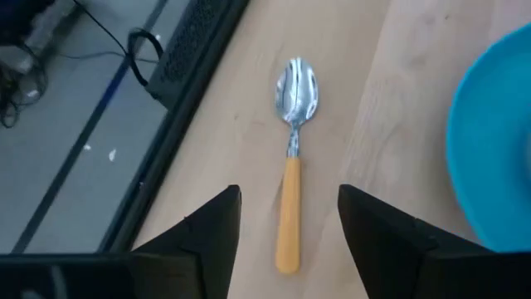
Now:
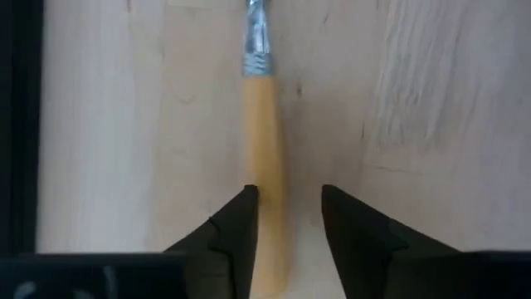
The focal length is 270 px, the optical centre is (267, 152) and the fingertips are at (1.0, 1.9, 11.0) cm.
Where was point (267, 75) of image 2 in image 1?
[296, 157]
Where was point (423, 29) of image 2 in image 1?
[363, 150]
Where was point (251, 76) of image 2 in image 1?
[290, 157]
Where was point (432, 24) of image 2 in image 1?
[367, 148]
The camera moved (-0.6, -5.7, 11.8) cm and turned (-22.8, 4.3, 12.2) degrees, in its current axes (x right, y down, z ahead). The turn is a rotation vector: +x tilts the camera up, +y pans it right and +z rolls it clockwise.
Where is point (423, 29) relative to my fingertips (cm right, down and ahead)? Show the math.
Match in image 1: (363, 150)
Lens distortion: small
With the camera's turn undone = (363, 150) rotated by (22.8, -4.3, -12.2) degrees = (334, 18)
Shift in x = 334 - 423 = -89 px
Pixels from centre = 334 - 267 = 67 px
Depth = (focal length * move right - pixels from centre * move ahead) / shift = (270 * (-0.6) - 67 * 11.8) / (-89) = (-162 - 790.6) / (-89) = -952.6 / (-89) = 10.7 cm
Right of the camera = (x - centre x) * depth / focal length = (423 - 267) * 10.7 / 270 = 6.2 cm
Down from the camera = (y - centre y) * depth / focal length = (29 - 152) * 10.7 / 270 = -4.9 cm
Offset = (right, down, depth) - fingertips = (6.2, -4.9, 10.7) - (1.0, 1.9, 11.0) = (5.2, -6.8, -0.3) cm
Between the fingers? no
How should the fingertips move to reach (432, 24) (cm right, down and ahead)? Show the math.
Match in image 1: (367, 148)
Lens distortion: small
With the camera's turn undone = (367, 148) rotated by (22.8, -4.3, -12.2) degrees = (338, 14)
Shift in x = 338 - 432 = -94 px
Pixels from centre = 338 - 267 = 71 px
Depth = (focal length * move right - pixels from centre * move ahead) / shift = (270 * (-0.6) - 71 * 11.8) / (-94) = (-162 - 837.8) / (-94) = -999.8 / (-94) = 10.6 cm
Right of the camera = (x - centre x) * depth / focal length = (432 - 267) * 10.6 / 270 = 6.5 cm
Down from the camera = (y - centre y) * depth / focal length = (24 - 152) * 10.6 / 270 = -5.0 cm
Offset = (right, down, depth) - fingertips = (6.5, -5.0, 10.6) - (1.0, 1.9, 11.0) = (5.5, -6.9, -0.4) cm
Between the fingers? no
